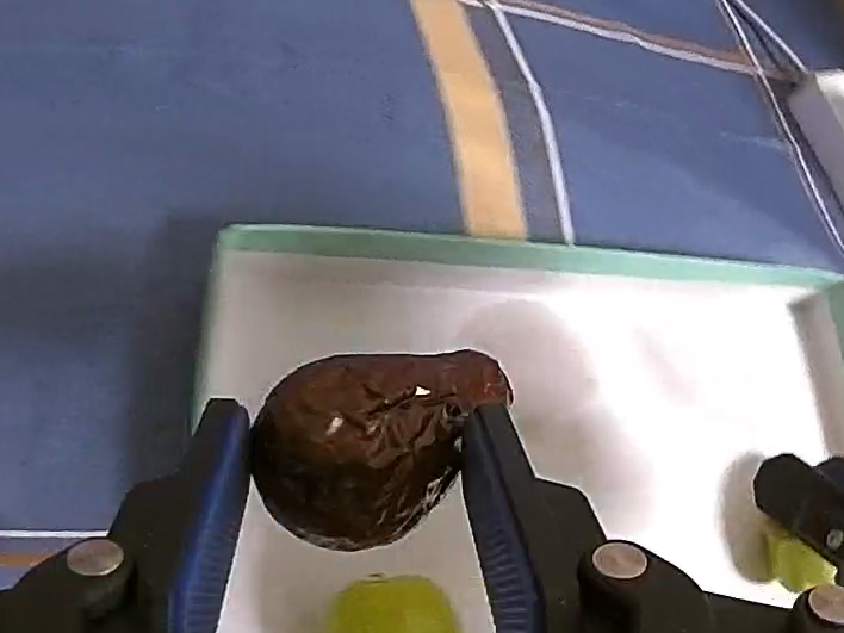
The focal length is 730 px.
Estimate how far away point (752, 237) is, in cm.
32.3
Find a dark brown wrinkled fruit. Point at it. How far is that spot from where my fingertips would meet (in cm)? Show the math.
Where the fingertips would meet: pixel (344, 415), depth: about 13.1 cm
Dark brown wrinkled fruit: pixel (358, 439), depth: about 11.5 cm
Ahead = object depth - fingertip depth = 11.5 - 13.1 = -1.6 cm
Right of the fingertips: about 0.2 cm
Down from the fingertips: about 0.0 cm
Straight-line distance = sqrt(ahead^2 + right^2 + down^2) = sqrt((-1.6)^2 + 0.2^2 + 0.0^2) = 1.6 cm
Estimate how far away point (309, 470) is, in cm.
11.3
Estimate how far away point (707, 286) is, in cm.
28.2
